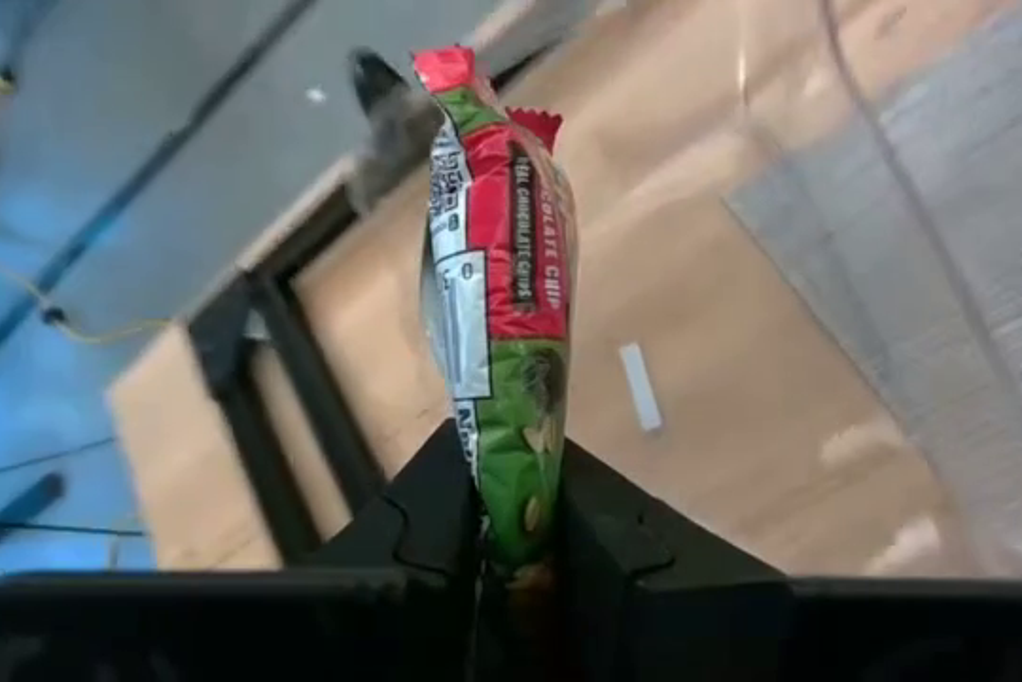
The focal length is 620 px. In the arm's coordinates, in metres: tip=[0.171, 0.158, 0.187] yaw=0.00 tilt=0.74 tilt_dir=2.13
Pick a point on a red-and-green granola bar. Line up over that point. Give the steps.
Red-and-green granola bar: at (498, 311)
Where the gripper would land: (662, 485)
Error right in the picture ≈ 0.013 m (measured parallel to the ground, though from here the point appears left of the landing spot)
Error up in the picture ≈ 0.015 m
Picture right, in the arm's axes = (cos(yaw), sin(yaw)) = (cos(0.00), sin(0.00)) = (1.000, 0.000)
Picture up, in the arm's axes = (-sin(yaw), cos(yaw)) = (0.000, 1.000)
Move = error right × picture right + error up × picture up = 0.013 × (1.000, 0.000) + 0.015 × (0.000, 1.000) = (0.013, 0.015) m
Goal = tip + move = (0.171, 0.158) + (0.013, 0.015) = (0.184, 0.173) m
Length of the move = √(0.013² + 0.015²) = 0.01985 m
Lined up before the move (within 0.02 m)? 0.01985 < 0.02, so yes
